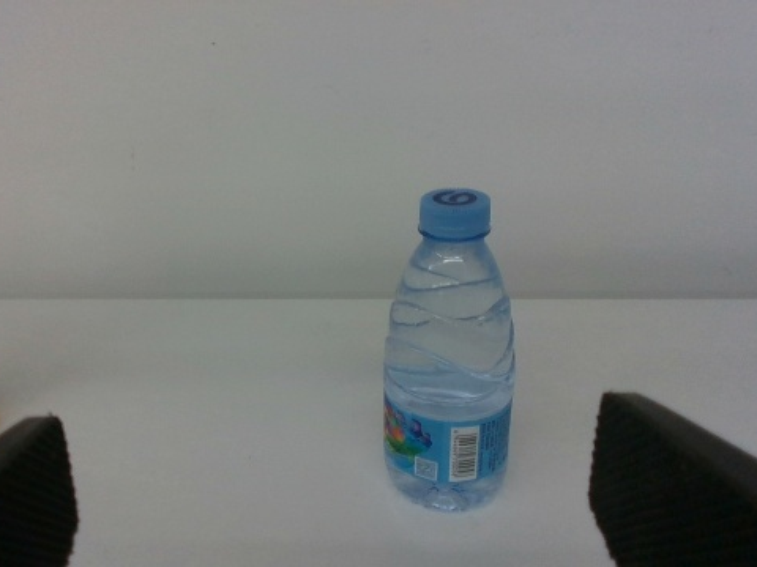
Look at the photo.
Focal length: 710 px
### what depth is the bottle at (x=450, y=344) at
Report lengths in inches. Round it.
~13 inches

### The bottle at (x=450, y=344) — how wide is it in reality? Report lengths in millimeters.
~61 millimeters

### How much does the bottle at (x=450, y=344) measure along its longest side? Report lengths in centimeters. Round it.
~16 centimeters

